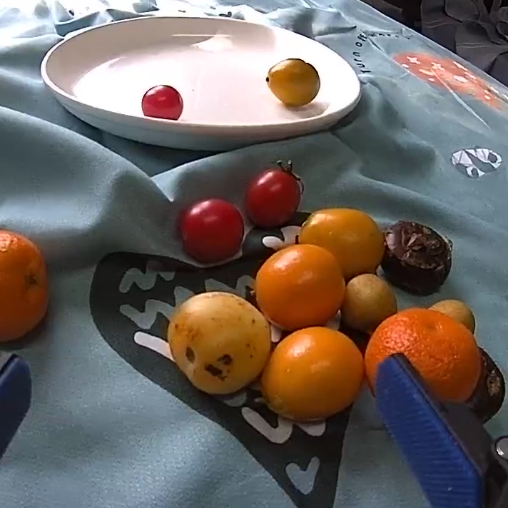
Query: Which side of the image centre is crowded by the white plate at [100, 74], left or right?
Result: Left
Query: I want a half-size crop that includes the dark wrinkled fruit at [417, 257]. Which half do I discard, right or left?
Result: Left
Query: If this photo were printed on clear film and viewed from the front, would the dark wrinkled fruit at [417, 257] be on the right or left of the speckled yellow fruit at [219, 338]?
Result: Right
